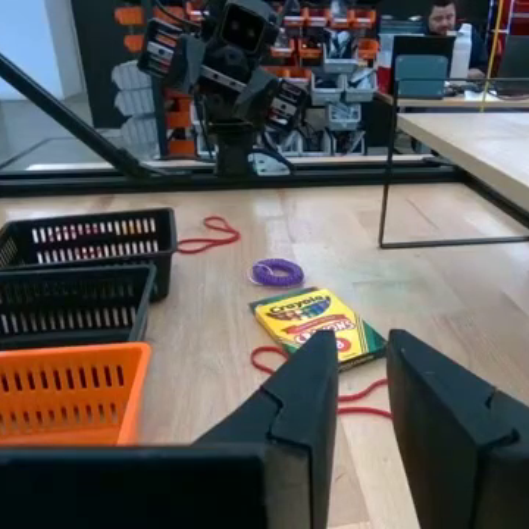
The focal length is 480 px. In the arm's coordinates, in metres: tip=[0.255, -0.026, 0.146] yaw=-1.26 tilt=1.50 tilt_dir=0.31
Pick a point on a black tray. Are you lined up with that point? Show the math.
Black tray: at (127, 237)
Where the gripper would land if lowered straight down: below the picture
Error right in the picture: about -0.201 m
Error up in the picture: about 0.364 m
Picture right, in the arm's axes = (cos(yaw), sin(yaw)) = (cos(-1.26), sin(-1.26)) = (0.306, -0.952)
Picture up, in the arm's axes = (-sin(yaw), cos(yaw)) = (0.952, 0.306)
Move = error right * picture right + error up * picture up = -0.201 * (0.306, -0.952) + 0.364 * (0.952, 0.306) = (0.285, 0.303) m
New position = tip + move = (0.255, -0.026) + (0.285, 0.303) = (0.540, 0.277) m
Length of the move = sqrt(0.285^2 + 0.303^2) = 0.416 m
Lined up (within 0.02 m)? 0.416 >= 0.02, so no
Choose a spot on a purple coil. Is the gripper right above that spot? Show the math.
Purple coil: at (276, 272)
Where the gripper would land if lowered straight down: below the picture
Error right in the picture: about -0.047 m
Error up in the picture: about 0.344 m
Picture right, in the arm's axes = (cos(yaw), sin(yaw)) = (cos(-1.26), sin(-1.26)) = (0.306, -0.952)
Picture up, in the arm's axes = (-sin(yaw), cos(yaw)) = (0.952, 0.306)
Move = error right * picture right + error up * picture up = -0.047 * (0.306, -0.952) + 0.344 * (0.952, 0.306) = (0.313, 0.150) m
New position = tip + move = (0.255, -0.026) + (0.313, 0.150) = (0.568, 0.124) m
Length of the move = sqrt(0.313^2 + 0.150^2) = 0.347 m
Lined up (within 0.02 m)? 0.347 >= 0.02, so no
